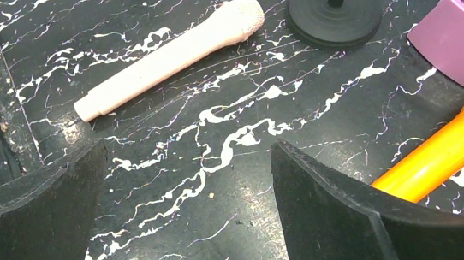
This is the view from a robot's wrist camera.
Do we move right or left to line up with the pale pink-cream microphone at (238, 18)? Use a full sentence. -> To grasp the pale pink-cream microphone at (238, 18), the jaws have to slide right.
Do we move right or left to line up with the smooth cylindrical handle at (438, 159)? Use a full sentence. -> To grasp the smooth cylindrical handle at (438, 159), the jaws have to slide right.
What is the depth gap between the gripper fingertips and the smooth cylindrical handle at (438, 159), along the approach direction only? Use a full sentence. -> Only counting the approach direction, the smooth cylindrical handle at (438, 159) is forward of the fingertip plane by 6.6 centimetres.
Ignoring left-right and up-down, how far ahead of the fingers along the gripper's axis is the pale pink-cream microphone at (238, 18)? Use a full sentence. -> The remaining forward travel before the fingers are even with the pale pink-cream microphone at (238, 18) is 22.8 centimetres.
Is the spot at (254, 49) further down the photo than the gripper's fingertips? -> No.
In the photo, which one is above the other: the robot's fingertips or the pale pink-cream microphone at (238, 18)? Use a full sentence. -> In the photo, the pale pink-cream microphone at (238, 18) is above the robot's fingertips.
